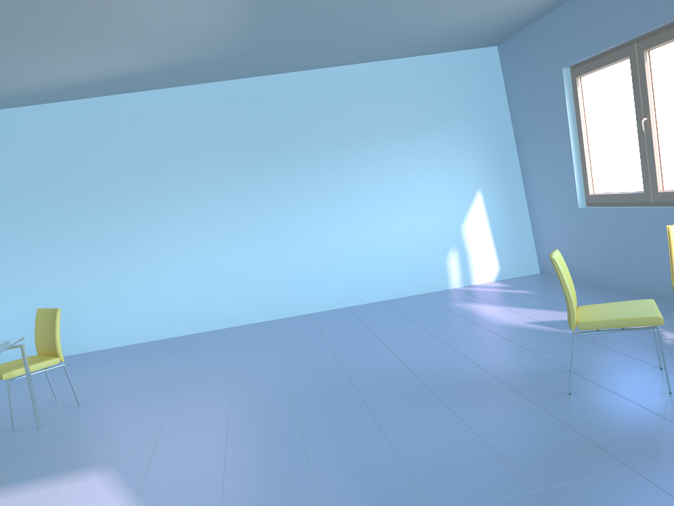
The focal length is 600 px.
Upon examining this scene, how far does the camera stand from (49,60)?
449 centimetres

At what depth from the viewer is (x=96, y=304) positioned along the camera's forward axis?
6048 mm

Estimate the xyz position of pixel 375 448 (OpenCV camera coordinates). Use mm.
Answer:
(179, 906, 2787)

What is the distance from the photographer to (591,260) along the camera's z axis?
5.46m

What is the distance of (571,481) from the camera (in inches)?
88.3

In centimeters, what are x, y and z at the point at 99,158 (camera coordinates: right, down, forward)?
(-235, -94, 595)

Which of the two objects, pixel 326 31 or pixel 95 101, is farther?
pixel 95 101

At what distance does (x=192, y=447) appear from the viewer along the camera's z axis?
3.15m

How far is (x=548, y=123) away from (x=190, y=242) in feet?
12.2

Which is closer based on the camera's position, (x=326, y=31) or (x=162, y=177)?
(x=326, y=31)

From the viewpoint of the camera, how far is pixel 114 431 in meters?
3.59

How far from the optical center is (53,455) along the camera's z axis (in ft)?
11.0

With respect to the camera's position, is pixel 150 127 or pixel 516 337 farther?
pixel 150 127

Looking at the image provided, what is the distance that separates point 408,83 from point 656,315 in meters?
4.20

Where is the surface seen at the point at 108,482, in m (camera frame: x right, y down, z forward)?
(-1.09, 1.10, 2.88)

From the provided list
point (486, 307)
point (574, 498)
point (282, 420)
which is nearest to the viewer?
point (574, 498)

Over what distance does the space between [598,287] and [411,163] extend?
2.23 metres

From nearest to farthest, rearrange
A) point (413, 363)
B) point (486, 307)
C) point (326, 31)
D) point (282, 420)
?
point (282, 420), point (413, 363), point (326, 31), point (486, 307)

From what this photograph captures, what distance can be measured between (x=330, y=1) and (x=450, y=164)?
2.72 metres

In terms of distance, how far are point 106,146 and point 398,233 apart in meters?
3.08

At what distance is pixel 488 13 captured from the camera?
5126 millimetres

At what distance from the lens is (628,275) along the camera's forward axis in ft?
16.3

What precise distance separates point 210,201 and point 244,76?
1313 millimetres
